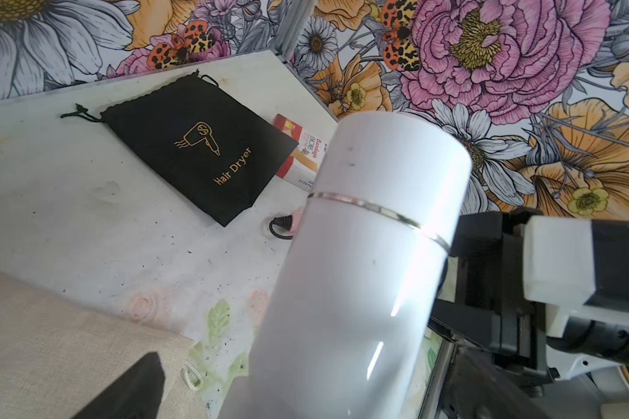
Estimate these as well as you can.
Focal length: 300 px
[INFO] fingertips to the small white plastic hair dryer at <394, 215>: 54 mm
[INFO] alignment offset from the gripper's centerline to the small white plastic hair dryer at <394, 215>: 27 mm right, 40 mm up
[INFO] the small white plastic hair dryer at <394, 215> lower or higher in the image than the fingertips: higher
